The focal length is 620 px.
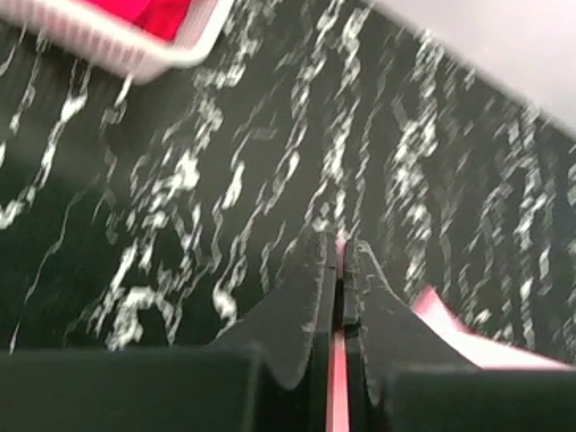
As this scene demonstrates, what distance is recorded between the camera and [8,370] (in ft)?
0.12

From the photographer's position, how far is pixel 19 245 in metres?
0.55

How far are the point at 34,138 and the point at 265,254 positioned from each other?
0.807 ft

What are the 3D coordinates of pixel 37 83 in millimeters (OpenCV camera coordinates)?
(-238, -127, 607)

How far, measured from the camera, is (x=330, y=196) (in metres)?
0.72

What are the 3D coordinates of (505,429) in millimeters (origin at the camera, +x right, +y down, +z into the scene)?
(14, 13, 39)

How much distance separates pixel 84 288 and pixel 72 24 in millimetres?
239

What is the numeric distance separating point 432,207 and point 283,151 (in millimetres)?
218

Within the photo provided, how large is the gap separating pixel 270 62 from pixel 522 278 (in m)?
0.44

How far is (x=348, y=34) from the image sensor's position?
2.783 ft

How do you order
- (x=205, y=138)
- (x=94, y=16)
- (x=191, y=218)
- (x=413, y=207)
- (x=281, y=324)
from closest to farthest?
(x=281, y=324), (x=94, y=16), (x=191, y=218), (x=205, y=138), (x=413, y=207)

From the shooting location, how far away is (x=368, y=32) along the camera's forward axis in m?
0.87

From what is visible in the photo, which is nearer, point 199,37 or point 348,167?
point 199,37

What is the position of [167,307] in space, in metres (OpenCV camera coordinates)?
(-0.108, 0.082, 0.585)

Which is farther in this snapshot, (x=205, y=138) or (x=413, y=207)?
(x=413, y=207)

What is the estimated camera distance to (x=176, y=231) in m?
0.62

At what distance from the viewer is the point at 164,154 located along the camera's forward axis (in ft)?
2.11

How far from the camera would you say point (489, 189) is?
86.2 cm

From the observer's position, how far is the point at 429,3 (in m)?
0.88

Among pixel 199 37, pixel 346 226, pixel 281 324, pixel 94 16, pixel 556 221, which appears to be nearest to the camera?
pixel 281 324

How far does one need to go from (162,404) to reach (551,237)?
36.74 inches

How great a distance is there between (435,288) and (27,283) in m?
0.45

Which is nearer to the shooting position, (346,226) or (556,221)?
(346,226)
